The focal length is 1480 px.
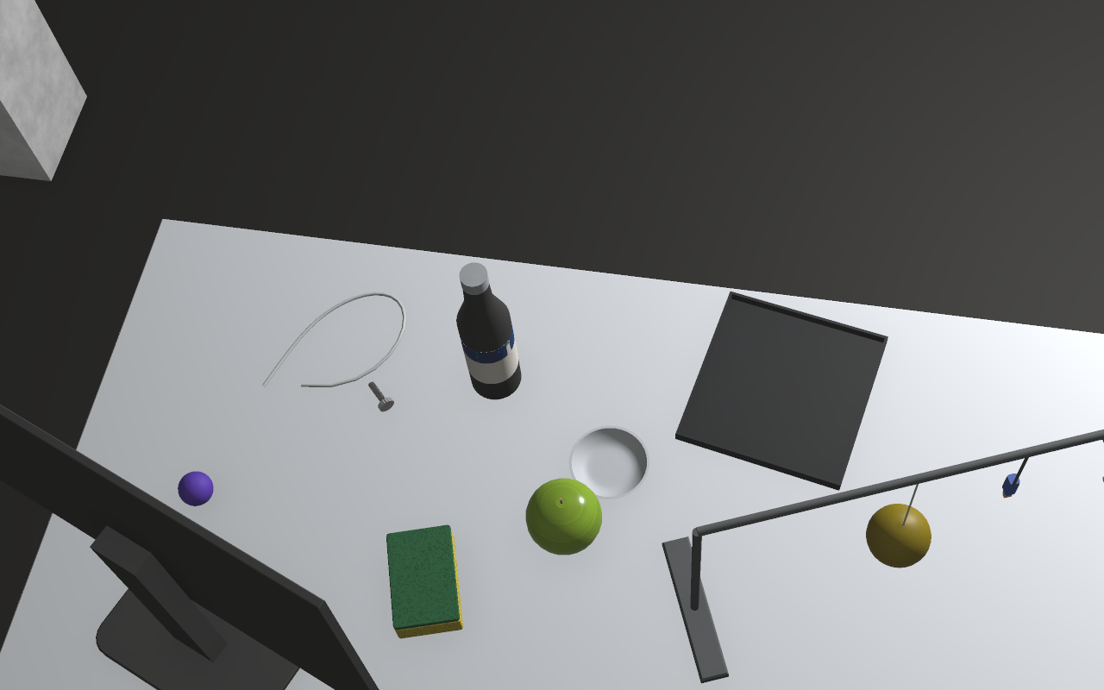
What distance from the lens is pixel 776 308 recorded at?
1.768 m

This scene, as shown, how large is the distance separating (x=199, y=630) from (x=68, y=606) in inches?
8.32

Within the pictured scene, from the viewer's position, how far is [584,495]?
5.262ft

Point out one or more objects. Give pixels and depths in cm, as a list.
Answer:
- plug [1009,486]: 149.8 cm

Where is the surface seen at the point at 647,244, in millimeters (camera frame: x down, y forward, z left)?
(-197, 2915, -187)

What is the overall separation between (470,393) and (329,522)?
223 mm

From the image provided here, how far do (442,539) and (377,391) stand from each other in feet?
0.718

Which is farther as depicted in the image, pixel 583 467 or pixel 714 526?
pixel 583 467

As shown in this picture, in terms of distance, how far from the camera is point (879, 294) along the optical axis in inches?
111.12

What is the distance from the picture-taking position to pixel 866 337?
1.748 m

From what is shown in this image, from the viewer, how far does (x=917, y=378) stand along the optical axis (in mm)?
1722

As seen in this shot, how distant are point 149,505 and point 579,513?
0.540 metres

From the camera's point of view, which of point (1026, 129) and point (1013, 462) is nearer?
point (1013, 462)

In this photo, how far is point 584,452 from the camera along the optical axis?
169.7 cm

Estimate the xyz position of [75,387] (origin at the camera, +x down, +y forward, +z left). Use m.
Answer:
(0.082, 2.850, 0.916)

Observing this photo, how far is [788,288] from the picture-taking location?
9.328ft

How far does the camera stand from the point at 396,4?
326.8 centimetres

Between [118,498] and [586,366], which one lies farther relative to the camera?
[586,366]
